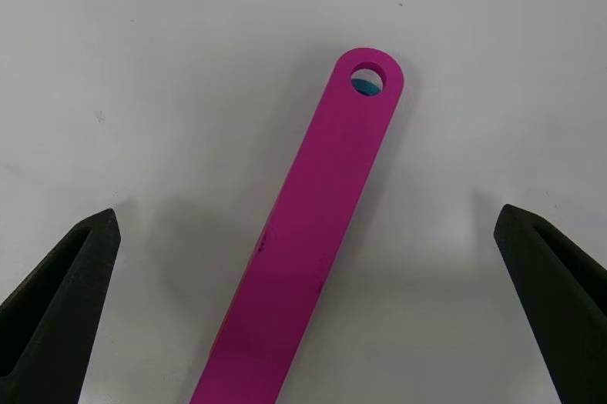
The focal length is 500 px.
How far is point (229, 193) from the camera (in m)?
0.148
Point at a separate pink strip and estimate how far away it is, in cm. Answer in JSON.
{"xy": [286, 279], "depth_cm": 13.1}
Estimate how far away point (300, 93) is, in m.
0.154
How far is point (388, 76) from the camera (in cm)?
14.1
